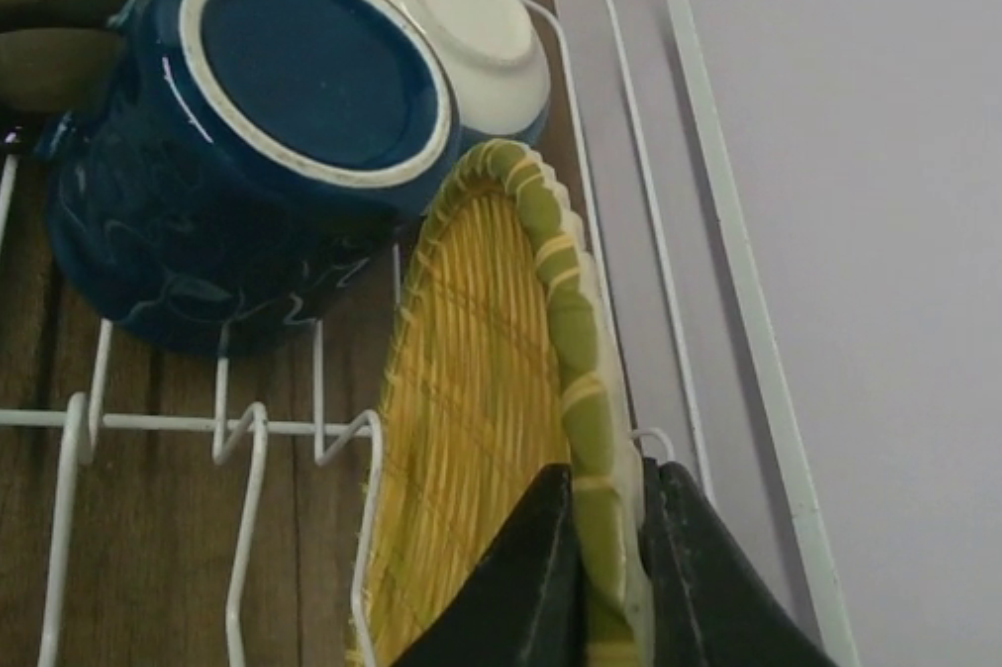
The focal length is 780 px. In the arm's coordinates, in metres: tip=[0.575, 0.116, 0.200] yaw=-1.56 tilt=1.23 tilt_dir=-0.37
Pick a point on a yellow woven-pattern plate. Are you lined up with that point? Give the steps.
Yellow woven-pattern plate: pixel (503, 371)
Where the gripper would land if lowered vertically: (108, 644)
Offset right in the image ≈ 0.014 m
Offset up in the image ≈ 0.037 m
Image right, in the arm's axes = (cos(yaw), sin(yaw)) = (cos(-1.56), sin(-1.56)) = (0.011, -1.000)
Image up, in the arm's axes = (-sin(yaw), cos(yaw)) = (1.000, 0.011)
Move = offset right × image right + offset up × image up = 0.014 × (0.011, -1.000) + 0.037 × (1.000, 0.011) = (0.037, -0.014) m
Goal = tip + move = (0.575, 0.116) + (0.037, -0.014) = (0.612, 0.102) m
Length of the move = √(0.037² + (-0.014)²) = 0.040 m
Lined up (within 0.02 m)? 0.040 ≥ 0.02, so no
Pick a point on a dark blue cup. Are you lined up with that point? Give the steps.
Dark blue cup: pixel (270, 127)
Where the gripper would land if lowered vertically: (108, 644)
Offset right in the image ≈ -0.032 m (measured in the arm's xy plane; from this camera angle, the point appears right of the landing spot)
Offset up in the image ≈ 0.091 m
Image right, in the arm's axes = (cos(yaw), sin(yaw)) = (cos(-1.56), sin(-1.56)) = (0.011, -1.000)
Image up, in the arm's axes = (-sin(yaw), cos(yaw)) = (1.000, 0.011)
Move = offset right × image right + offset up × image up = -0.032 × (0.011, -1.000) + 0.091 × (1.000, 0.011) = (0.091, 0.033) m
Goal = tip + move = (0.575, 0.116) + (0.091, 0.033) = (0.666, 0.149) m
Length of the move = √(0.091² + 0.033²) = 0.097 m
Lined up (within 0.02 m)? 0.097 ≥ 0.02, so no
